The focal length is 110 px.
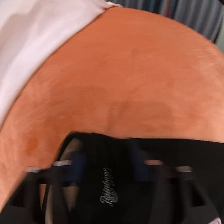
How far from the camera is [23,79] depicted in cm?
14.4

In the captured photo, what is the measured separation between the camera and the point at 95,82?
5.65 inches

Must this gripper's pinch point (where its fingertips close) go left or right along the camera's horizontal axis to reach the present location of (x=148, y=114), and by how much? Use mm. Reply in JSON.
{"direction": "right", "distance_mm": 48}

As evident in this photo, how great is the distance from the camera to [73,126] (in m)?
0.121

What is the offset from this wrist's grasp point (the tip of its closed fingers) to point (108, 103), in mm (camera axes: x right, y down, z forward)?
(0, -51, 2)

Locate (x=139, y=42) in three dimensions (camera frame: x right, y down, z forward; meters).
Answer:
(0.062, -0.153, 0.192)

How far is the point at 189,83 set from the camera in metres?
0.148

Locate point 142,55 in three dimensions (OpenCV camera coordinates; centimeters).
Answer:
(5.5, -10.2, 17.0)

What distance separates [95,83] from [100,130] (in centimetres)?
6.5

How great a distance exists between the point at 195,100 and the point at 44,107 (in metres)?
0.232

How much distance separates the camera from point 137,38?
20.0cm

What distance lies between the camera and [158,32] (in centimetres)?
22.7

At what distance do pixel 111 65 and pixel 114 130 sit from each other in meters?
0.101

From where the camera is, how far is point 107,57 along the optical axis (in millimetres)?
166

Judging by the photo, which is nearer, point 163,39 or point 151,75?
point 151,75

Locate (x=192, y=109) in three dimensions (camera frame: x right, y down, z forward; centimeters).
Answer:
(12.1, -0.6, 12.6)

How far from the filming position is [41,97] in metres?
0.138

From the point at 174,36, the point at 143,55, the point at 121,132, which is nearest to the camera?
the point at 121,132

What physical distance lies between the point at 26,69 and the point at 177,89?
0.268 meters

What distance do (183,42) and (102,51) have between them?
0.266 metres

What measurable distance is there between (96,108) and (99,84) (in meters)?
0.035

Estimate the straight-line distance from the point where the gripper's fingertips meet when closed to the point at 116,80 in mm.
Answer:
86

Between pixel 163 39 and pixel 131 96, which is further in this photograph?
pixel 163 39

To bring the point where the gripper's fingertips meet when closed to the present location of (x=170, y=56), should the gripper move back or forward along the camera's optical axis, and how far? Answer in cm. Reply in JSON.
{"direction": "forward", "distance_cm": 4.8}

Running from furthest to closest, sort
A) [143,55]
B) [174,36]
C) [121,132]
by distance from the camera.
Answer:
[174,36] → [143,55] → [121,132]

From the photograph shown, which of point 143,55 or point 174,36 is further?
point 174,36

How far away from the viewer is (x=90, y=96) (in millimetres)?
135
